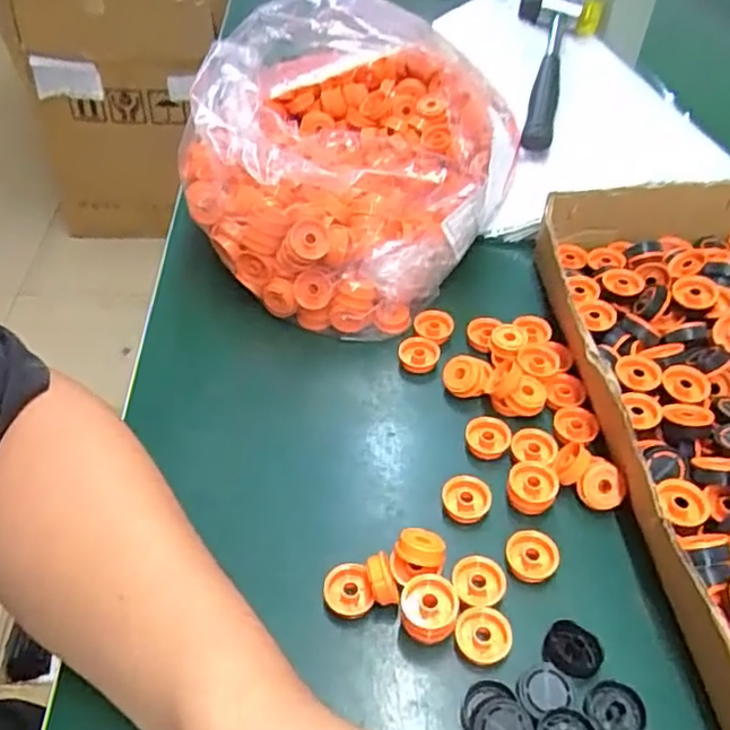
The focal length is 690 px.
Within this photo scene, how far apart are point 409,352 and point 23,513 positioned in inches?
9.37

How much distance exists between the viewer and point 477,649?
0.324 meters

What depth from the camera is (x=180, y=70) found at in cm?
152.8

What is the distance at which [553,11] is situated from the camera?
65.6 centimetres

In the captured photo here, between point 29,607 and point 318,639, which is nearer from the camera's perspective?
point 29,607

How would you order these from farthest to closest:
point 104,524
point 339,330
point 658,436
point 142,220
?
point 142,220 → point 339,330 → point 658,436 → point 104,524

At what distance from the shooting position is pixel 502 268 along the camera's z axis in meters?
0.538

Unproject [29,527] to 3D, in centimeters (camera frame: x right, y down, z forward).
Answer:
(-14.5, 7.0, 30.0)

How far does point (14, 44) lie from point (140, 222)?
49.9cm

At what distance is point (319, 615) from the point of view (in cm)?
33.8

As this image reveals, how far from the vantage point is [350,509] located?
380mm

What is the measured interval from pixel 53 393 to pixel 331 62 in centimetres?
36.0

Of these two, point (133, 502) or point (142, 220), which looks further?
point (142, 220)

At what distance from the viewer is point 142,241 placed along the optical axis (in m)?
1.737

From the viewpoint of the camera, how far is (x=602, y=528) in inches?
14.68

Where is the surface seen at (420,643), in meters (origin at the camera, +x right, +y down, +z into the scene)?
(0.026, 0.131, 0.328)

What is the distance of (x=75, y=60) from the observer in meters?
1.496

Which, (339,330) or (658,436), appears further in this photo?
(339,330)

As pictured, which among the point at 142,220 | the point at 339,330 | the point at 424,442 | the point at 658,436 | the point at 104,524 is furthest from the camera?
the point at 142,220

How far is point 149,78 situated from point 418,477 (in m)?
1.484

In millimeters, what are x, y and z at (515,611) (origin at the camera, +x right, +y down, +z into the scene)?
(74, 121, 341)

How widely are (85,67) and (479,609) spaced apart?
5.101ft

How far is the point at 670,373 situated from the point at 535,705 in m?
0.201
